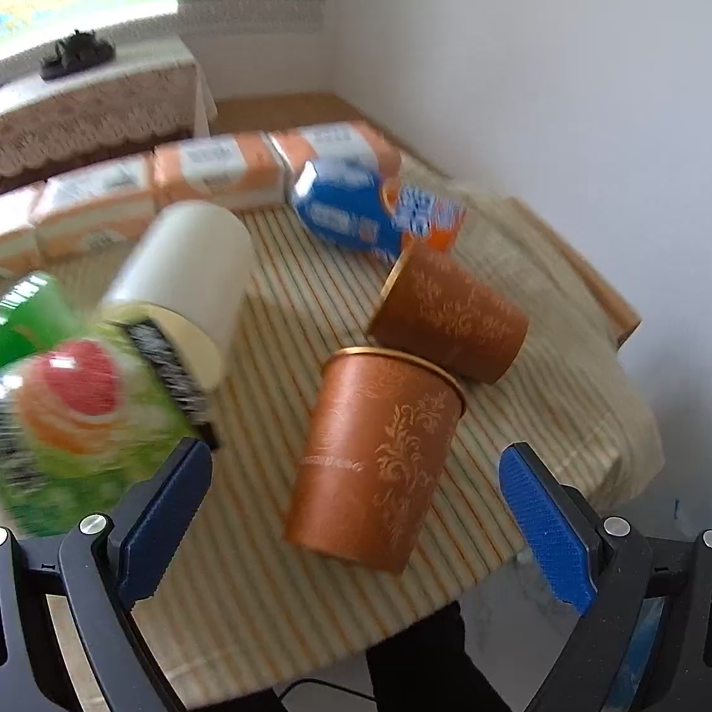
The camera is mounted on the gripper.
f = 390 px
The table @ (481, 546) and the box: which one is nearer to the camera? the table
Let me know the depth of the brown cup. 14.2 cm
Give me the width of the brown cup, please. 5.7 cm
